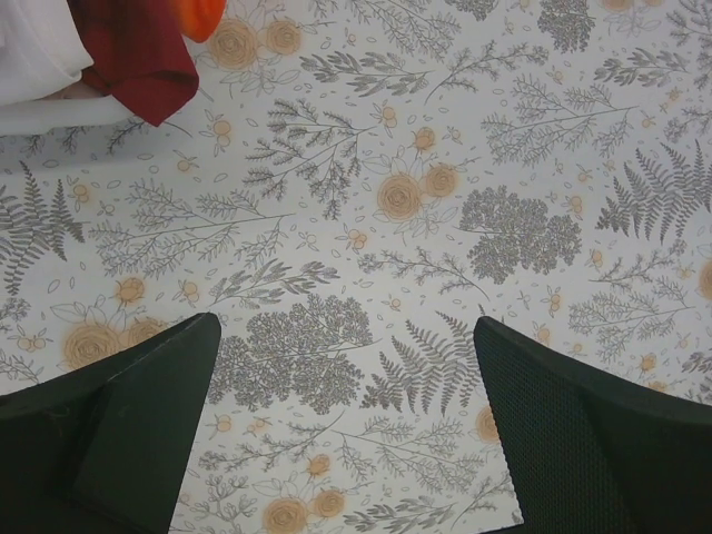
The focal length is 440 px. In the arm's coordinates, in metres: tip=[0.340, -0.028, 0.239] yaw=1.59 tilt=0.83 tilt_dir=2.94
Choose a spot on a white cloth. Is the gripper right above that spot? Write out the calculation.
White cloth: pixel (42, 55)
Going straight down, the gripper lands at: (284, 273)
Gap right in the image: about -0.115 m
Gap up in the image: about 0.106 m
Image right, in the arm's axes = (cos(yaw), sin(yaw)) = (cos(1.59), sin(1.59)) = (-0.019, 1.000)
Image up, in the arm's axes = (-sin(yaw), cos(yaw)) = (-1.000, -0.019)
Move = gap right * image right + gap up * image up = -0.115 * (-0.019, 1.000) + 0.106 * (-1.000, -0.019) = (-0.104, -0.117) m
Goal = tip + move = (0.340, -0.028) + (-0.104, -0.117) = (0.236, -0.145) m
Distance to move = sqrt((-0.104)^2 + (-0.117)^2) = 0.157 m
Lined up (within 0.02 m)? 0.157 >= 0.02, so no
